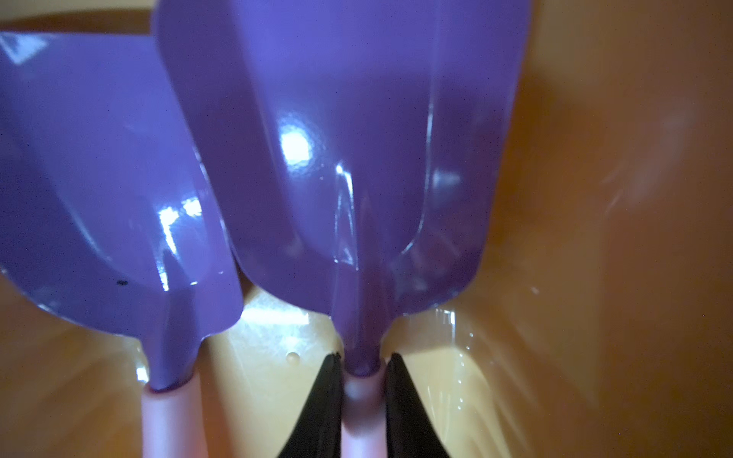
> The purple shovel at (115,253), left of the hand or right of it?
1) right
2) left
2
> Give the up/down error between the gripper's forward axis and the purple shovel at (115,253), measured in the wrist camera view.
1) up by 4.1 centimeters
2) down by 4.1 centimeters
1
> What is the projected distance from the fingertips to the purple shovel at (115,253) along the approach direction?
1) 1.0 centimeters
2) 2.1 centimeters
1
